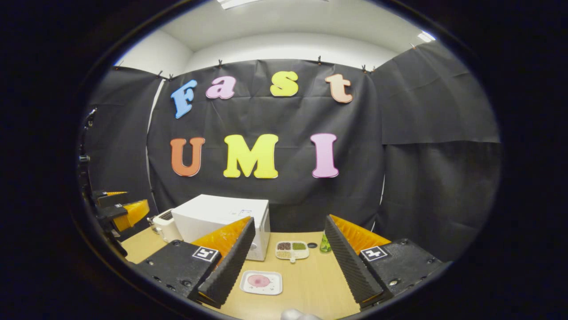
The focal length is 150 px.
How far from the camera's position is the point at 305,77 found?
0.839m

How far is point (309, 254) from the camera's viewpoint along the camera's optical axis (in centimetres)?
54.2

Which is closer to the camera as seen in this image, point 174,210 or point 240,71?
point 174,210

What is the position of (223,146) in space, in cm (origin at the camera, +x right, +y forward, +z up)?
(-40.9, 85.8, 12.7)

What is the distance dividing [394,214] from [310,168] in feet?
2.291

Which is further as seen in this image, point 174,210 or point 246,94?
point 246,94

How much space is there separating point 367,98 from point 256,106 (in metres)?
0.814

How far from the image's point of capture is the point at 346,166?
86.3 cm

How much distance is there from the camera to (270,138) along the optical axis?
2.846 feet

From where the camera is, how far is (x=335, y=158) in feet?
2.813

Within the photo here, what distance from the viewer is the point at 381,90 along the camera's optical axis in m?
0.746

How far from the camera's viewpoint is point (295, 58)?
833mm

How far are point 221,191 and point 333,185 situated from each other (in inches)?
29.33

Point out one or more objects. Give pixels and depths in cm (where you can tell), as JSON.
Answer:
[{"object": "microwave oven", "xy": [217, 217], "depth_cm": 49.5}, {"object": "small dark disc", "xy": [312, 245], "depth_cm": 61.7}, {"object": "white toaster", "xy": [165, 224]}]

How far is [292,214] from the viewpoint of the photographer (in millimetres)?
885

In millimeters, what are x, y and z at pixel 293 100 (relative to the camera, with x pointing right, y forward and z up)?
(53, 852, 471)

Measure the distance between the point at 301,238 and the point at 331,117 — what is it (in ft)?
2.860
